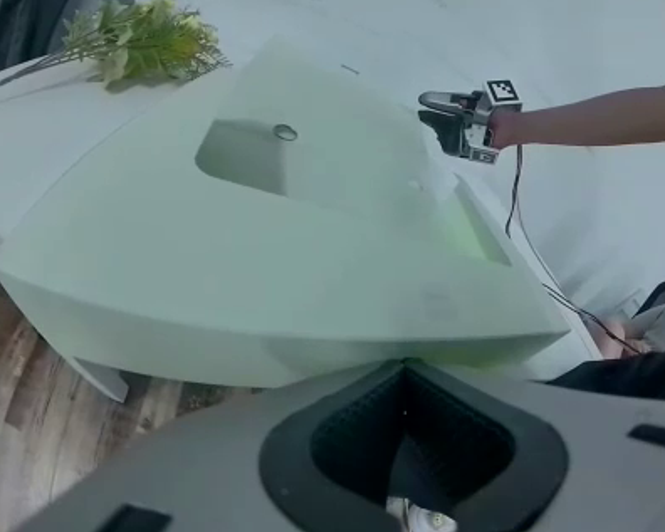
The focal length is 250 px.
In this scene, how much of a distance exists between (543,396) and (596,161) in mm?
1025

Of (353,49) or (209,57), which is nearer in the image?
(209,57)

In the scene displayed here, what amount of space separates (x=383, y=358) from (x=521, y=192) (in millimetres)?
867

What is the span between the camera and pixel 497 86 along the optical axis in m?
0.320

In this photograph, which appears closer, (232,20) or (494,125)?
(494,125)

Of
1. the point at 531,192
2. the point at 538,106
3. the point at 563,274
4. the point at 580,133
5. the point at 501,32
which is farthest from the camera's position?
the point at 563,274

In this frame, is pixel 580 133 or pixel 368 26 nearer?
pixel 580 133

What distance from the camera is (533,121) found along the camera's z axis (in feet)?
0.959

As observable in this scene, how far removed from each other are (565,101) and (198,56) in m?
0.868

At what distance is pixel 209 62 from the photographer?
0.275m

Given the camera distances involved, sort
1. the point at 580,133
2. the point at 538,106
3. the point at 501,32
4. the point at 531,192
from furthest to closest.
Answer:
the point at 531,192 > the point at 538,106 > the point at 501,32 > the point at 580,133

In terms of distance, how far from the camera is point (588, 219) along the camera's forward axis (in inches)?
27.29

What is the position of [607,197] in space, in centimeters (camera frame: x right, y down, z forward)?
(106.5, -24.0, 60.4)

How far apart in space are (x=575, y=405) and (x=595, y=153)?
100.2cm

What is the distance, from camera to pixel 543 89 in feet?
1.381

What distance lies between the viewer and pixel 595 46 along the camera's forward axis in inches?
11.05

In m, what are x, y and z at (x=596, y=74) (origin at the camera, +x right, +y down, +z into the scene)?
(0.717, -0.530, 0.333)

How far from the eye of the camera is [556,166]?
573 millimetres

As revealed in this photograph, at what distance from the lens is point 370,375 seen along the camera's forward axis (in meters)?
0.099

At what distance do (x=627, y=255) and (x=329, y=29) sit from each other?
69.34 inches

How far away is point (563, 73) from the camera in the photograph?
37.0cm

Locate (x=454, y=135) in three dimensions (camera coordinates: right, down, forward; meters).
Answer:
(0.222, -0.247, 0.397)

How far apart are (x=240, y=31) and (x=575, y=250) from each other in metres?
1.484
